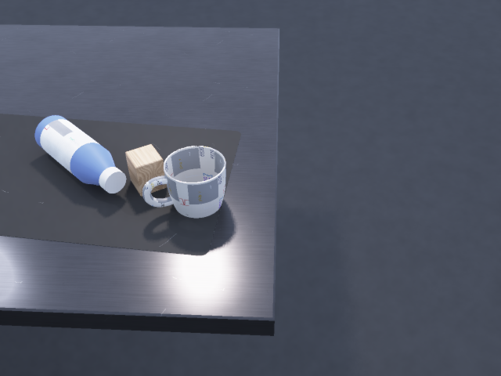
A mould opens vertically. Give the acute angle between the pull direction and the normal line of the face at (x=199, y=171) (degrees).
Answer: 82°
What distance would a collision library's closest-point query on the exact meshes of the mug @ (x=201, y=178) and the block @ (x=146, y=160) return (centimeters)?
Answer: 1.4 cm
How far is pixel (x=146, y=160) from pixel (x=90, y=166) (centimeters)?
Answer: 6.9 cm
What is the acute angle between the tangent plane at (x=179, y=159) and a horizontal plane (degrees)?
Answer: 88°
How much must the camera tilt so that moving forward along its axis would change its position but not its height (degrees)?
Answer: 40°
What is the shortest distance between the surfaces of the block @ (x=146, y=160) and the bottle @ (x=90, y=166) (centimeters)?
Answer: 1.0 cm
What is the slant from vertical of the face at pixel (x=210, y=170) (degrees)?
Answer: 7°
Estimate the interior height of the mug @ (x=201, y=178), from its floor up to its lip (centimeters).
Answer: 5.4 cm
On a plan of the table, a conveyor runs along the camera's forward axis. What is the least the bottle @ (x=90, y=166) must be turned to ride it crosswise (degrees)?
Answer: 45°
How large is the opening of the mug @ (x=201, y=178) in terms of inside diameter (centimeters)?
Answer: 6.9 cm
